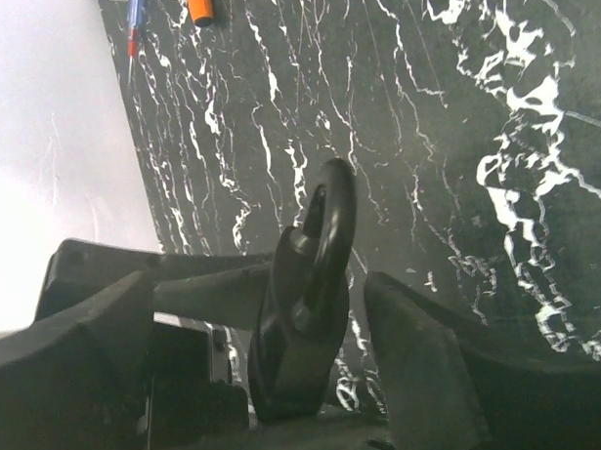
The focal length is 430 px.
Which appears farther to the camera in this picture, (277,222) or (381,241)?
(277,222)

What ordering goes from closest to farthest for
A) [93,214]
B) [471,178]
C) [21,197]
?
1. [471,178]
2. [21,197]
3. [93,214]

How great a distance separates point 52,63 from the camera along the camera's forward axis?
0.701 meters

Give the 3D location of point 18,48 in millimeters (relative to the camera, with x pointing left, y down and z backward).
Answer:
(476, -298, -671)

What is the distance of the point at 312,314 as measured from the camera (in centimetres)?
12.4

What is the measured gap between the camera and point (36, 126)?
671mm

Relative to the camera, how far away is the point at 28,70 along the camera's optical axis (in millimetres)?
677

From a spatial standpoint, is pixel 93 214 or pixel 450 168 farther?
pixel 93 214

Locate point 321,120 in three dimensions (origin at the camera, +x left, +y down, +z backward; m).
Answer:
(-0.019, -0.096, -0.392)

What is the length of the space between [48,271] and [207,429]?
0.323 feet

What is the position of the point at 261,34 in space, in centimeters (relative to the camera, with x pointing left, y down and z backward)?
(4.0, -19.4, -42.9)

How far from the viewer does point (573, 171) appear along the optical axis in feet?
0.851

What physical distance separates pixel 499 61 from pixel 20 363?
29.8 cm

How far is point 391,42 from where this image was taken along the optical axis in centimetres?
32.6

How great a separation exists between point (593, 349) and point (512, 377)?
0.245 metres

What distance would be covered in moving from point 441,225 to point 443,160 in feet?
0.157

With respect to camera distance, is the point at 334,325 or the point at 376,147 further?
the point at 376,147

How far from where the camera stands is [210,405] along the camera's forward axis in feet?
0.618

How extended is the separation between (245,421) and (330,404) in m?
0.294

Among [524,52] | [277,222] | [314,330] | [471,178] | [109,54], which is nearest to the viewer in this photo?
[314,330]

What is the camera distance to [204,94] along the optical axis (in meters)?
0.527

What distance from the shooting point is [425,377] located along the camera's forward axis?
9.9 centimetres

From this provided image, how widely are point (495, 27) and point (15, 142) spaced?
694 millimetres
